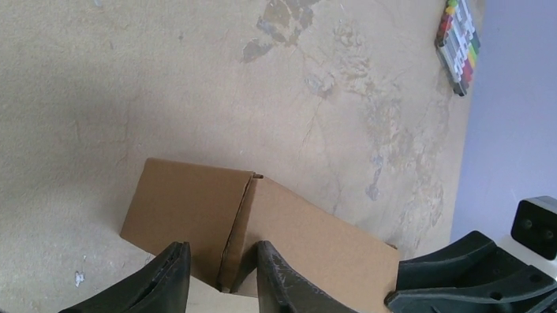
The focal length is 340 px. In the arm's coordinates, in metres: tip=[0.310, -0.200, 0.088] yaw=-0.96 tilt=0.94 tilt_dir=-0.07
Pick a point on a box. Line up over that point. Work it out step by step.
Box: pixel (218, 208)
Going straight down, the gripper lands at: (221, 248)
Offset right in the image ≈ 0.005 m
Offset up in the image ≈ 0.016 m
Image right, in the arm's axes = (cos(yaw), sin(yaw)) = (cos(-0.96), sin(-0.96)) = (0.574, -0.819)
Image up, in the arm's axes = (-sin(yaw), cos(yaw)) = (0.819, 0.574)
Move = offset right * image right + offset up * image up = 0.005 * (0.574, -0.819) + 0.016 * (0.819, 0.574) = (0.016, 0.005) m
New position = tip + move = (0.310, -0.200) + (0.016, 0.005) = (0.326, -0.195) m
Distance to move = sqrt(0.016^2 + 0.005^2) = 0.017 m
Lined up before the move (within 0.02 m)? 0.017 < 0.02, so yes
